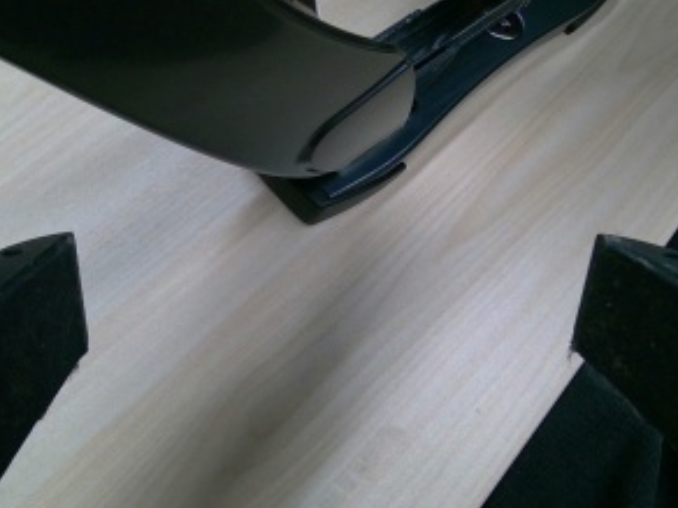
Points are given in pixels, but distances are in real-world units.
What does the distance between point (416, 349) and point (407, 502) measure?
52mm

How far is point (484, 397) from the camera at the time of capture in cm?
18.9

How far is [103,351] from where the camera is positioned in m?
0.163

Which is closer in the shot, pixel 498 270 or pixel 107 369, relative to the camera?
pixel 107 369

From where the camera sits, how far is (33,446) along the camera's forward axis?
0.149 metres

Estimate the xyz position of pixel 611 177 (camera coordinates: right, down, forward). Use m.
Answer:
(0.124, -0.035, 0.241)

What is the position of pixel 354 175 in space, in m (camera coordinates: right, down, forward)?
(0.005, -0.031, 0.196)

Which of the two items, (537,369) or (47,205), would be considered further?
(537,369)

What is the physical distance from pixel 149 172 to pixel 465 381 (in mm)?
143

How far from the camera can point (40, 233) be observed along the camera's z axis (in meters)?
0.172

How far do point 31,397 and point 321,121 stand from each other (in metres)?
0.079

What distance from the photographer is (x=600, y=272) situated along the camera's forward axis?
3.62 inches

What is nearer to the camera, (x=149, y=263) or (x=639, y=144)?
(x=149, y=263)

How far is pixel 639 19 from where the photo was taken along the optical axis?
0.938 ft

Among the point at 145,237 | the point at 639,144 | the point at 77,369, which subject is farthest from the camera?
the point at 639,144

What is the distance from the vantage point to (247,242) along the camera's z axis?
18.9 centimetres

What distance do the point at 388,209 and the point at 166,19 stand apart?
15.2 cm

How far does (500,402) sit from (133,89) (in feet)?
0.551

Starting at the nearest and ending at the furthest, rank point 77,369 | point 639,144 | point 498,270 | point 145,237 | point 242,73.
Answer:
point 242,73
point 77,369
point 145,237
point 498,270
point 639,144

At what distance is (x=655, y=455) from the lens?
21.0 centimetres

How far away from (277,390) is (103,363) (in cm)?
5.9

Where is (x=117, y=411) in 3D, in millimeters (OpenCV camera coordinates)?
(-72, 51, 158)

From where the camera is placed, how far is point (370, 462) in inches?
6.75
